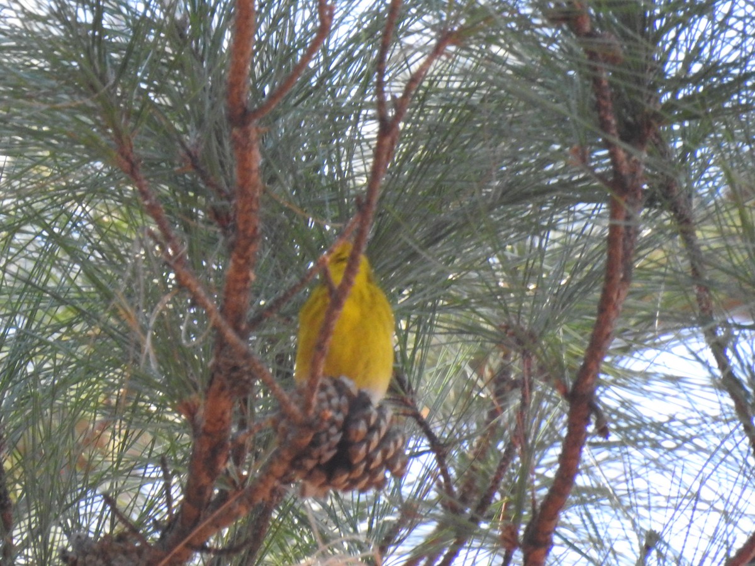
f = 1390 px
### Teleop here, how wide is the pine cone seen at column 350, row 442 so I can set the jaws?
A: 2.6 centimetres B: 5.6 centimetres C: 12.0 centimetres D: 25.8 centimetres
B

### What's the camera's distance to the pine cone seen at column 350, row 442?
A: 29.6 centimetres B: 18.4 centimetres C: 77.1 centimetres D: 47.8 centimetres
C

